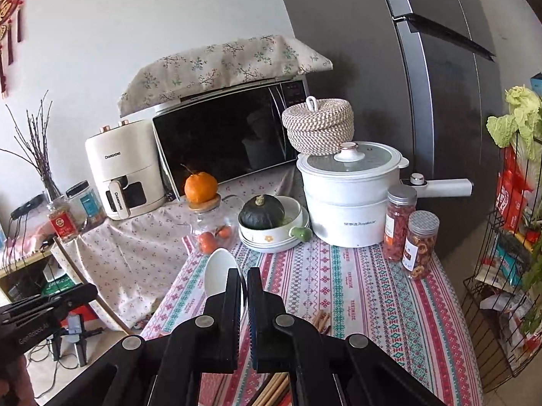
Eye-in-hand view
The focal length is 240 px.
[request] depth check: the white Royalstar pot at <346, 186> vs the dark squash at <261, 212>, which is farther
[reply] the dark squash
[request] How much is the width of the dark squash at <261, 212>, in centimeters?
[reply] ~10.0 cm
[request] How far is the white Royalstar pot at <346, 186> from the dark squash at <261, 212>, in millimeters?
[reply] ~195 mm
